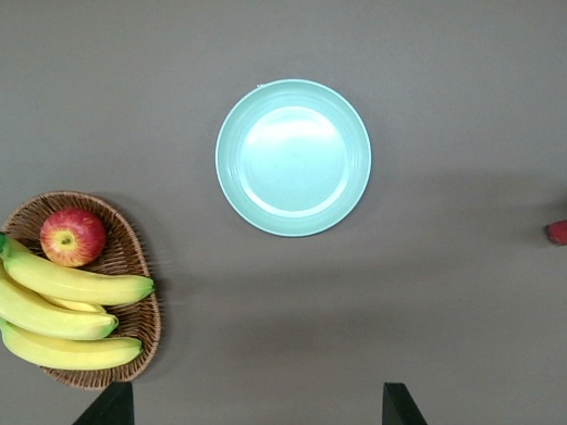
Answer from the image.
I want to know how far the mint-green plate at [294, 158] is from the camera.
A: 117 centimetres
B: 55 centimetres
B
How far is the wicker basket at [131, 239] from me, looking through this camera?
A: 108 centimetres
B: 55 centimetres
B
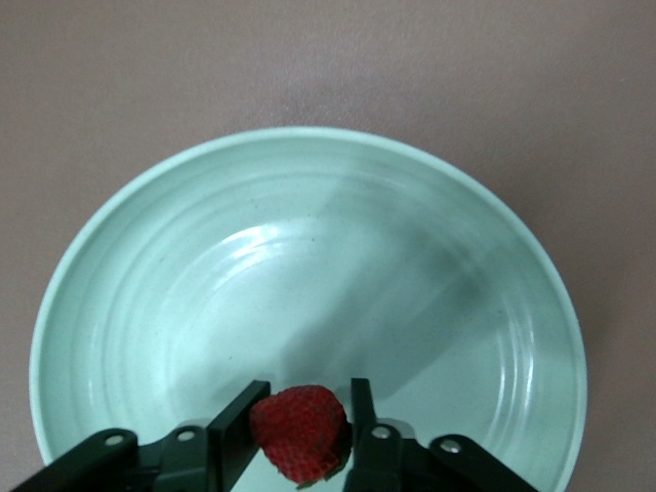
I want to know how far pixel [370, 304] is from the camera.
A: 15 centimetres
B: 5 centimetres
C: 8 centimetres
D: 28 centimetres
A
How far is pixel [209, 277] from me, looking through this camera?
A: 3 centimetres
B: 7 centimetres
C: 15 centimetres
C
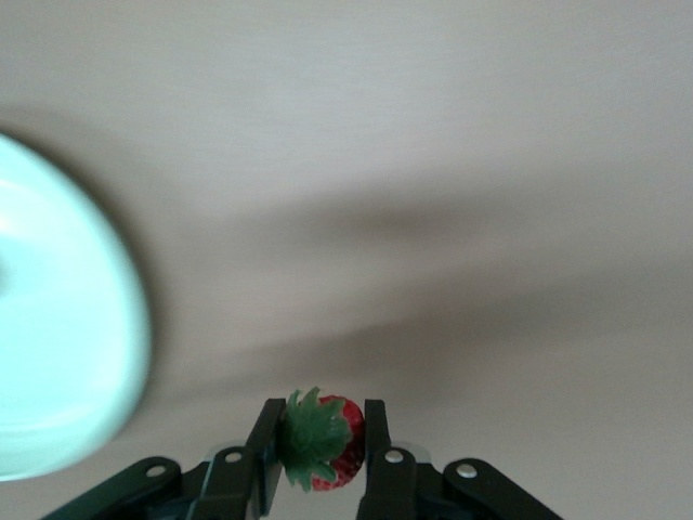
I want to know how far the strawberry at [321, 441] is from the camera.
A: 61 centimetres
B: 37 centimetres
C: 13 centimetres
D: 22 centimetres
C
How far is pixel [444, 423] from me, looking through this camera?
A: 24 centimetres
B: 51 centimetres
A
